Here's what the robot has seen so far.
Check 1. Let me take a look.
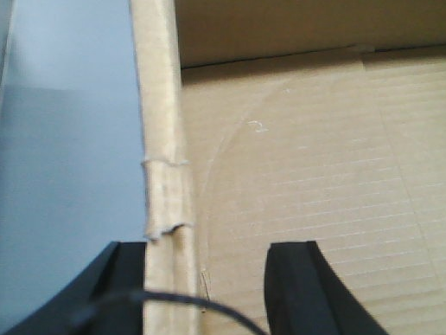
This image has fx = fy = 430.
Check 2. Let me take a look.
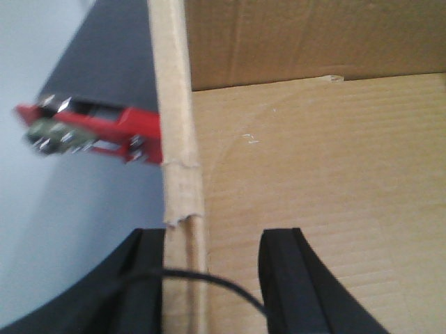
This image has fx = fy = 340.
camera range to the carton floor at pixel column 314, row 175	0.285 m
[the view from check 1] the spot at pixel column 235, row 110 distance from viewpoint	0.326 m
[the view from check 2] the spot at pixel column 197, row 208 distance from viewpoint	0.092 m
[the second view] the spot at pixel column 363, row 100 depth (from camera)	0.327 m
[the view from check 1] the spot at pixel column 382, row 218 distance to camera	0.286 m
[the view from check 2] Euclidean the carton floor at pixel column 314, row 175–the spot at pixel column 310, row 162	0.011 m
